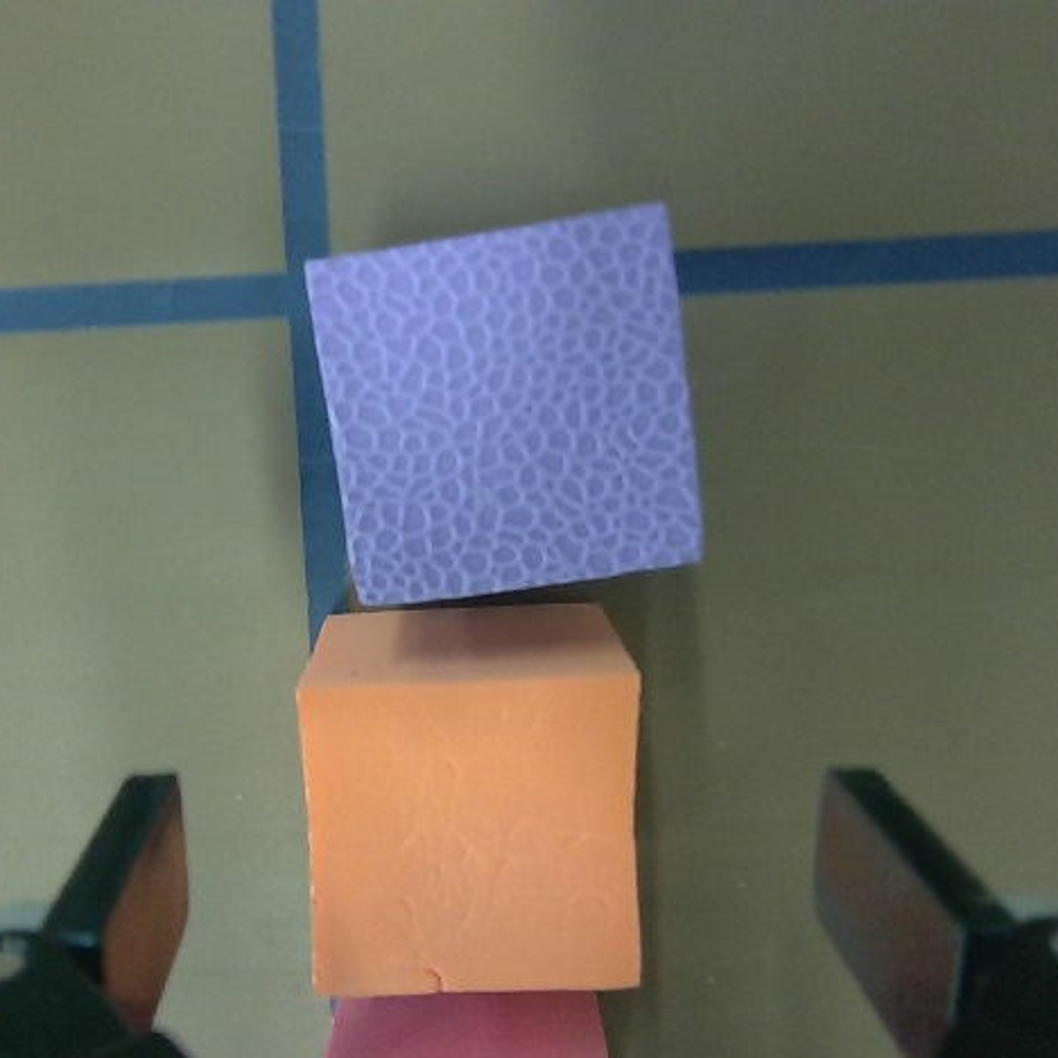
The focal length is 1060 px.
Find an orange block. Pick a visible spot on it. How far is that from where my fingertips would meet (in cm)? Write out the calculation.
Where the fingertips would meet: at (499, 796), depth ~ 15.9 cm
Orange block: at (466, 735), depth ~ 18.7 cm
Forward = object depth - fingertip depth = 18.7 - 15.9 = 2.8 cm
Right of the fingertips ~ -0.4 cm
Down from the fingertips ~ -0.4 cm
Distance = sqrt(forward**2 + right**2 + down**2) = sqrt(2.8**2 + (-0.4)**2 + (-0.4)**2) = 2.9 cm
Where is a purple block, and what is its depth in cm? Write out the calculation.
Pixel: (503, 367)
Opposite edges: (333, 436), (686, 381)
Apparent span = sqrt((686 - 333)**2 + (436 - 381)**2) = 357 px
Actual span ~ 5.9 cm
Distance from the camera = focal length * actual span / apparent span = 1060 * 5.9 / 357 = 17.5 cm
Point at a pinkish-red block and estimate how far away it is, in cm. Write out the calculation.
Pixel: (532, 1038)
Opposite edges: (333, 1037), (602, 1037)
Apparent span = 602 - 333 = 269 px
Actual span ~ 5.8 cm
Distance from the camera = focal length * actual span / apparent span = 1060 * 5.8 / 269 = 22.9 cm
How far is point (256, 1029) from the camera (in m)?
0.27
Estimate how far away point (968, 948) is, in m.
0.11
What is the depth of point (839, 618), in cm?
24.2
